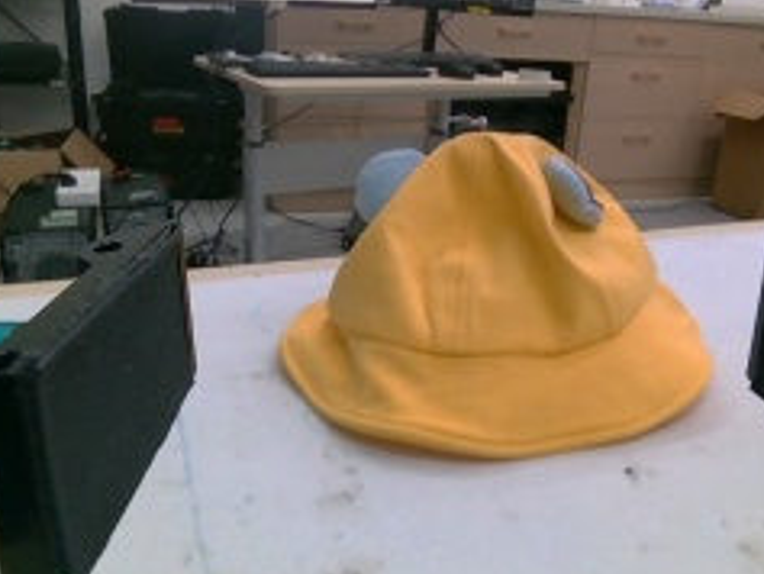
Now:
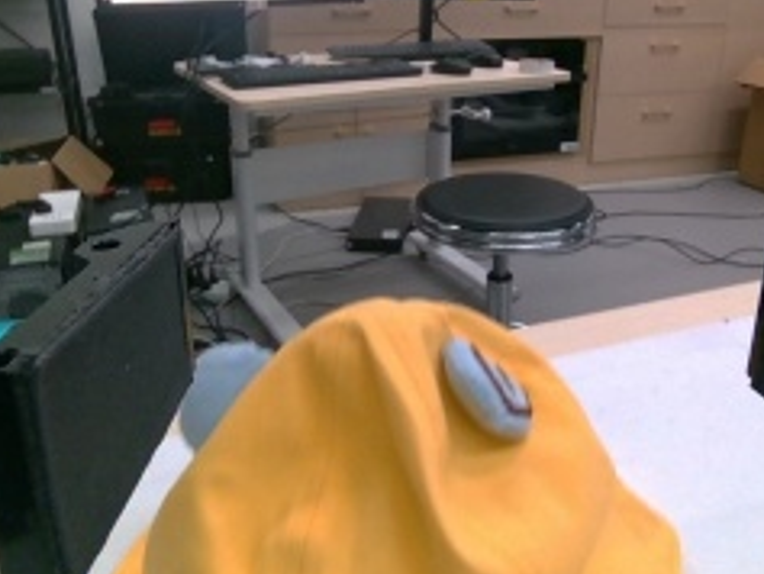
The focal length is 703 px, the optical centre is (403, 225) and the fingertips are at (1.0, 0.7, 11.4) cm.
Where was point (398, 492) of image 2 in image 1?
[520, 240]
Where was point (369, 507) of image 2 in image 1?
[499, 250]
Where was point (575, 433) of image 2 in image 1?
[628, 231]
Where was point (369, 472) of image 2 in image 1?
[497, 230]
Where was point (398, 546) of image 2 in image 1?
[523, 269]
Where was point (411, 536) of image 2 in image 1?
[531, 264]
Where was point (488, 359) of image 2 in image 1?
[574, 170]
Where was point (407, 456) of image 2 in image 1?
[530, 212]
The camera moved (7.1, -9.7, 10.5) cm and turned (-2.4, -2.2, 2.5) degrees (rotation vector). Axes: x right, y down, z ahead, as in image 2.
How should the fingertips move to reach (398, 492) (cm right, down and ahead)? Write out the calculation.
Match in image 1: (520, 240)
Lens distortion: small
With the camera's turn undone = (520, 240) rotated by (2.4, 2.2, -2.5) degrees = (548, 205)
Disparity in y = 205 - 492 = -287 px
Pixels from centre = 205 - 225 = -20 px
Depth = (focal length * move down - pixels from centre * move ahead) / disparity = (703 * (-9.7) - (-20) * 10.5) / (-287) = (-6819.1 - (-210)) / (-287) = -6609.1 / (-287) = 23.0 cm
Right of the camera = (x - centre x) * depth / focal length = (398 - 403) * 23.0 / 703 = -0.2 cm
Down from the camera = (y - centre y) * depth / focal length = (492 - 225) * 23.0 / 703 = 8.7 cm
Offset = (right, down, depth) - fingertips = (-0.2, 8.7, 23.0) - (1.0, 0.7, 11.4) = (-1.2, 8.0, 11.6) cm
Would the fingertips close on that exact spot? no
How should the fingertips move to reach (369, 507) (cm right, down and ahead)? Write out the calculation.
Match in image 1: (499, 250)
Lens distortion: small
With the camera's turn undone = (499, 250) rotated by (2.4, 2.2, -2.5) degrees = (527, 216)
Disparity in y = 216 - 507 = -291 px
Pixels from centre = 216 - 225 = -9 px
Depth = (focal length * move down - pixels from centre * move ahead) / disparity = (703 * (-9.7) - (-9) * 10.5) / (-291) = (-6819.1 - (-94.5)) / (-291) = -6724.6 / (-291) = 23.1 cm
Right of the camera = (x - centre x) * depth / focal length = (369 - 403) * 23.1 / 703 = -1.1 cm
Down from the camera = (y - centre y) * depth / focal length = (507 - 225) * 23.1 / 703 = 9.3 cm
Offset = (right, down, depth) - fingertips = (-1.1, 9.3, 23.1) - (1.0, 0.7, 11.4) = (-2.1, 8.6, 11.7) cm
Would the fingertips close on that exact spot? no
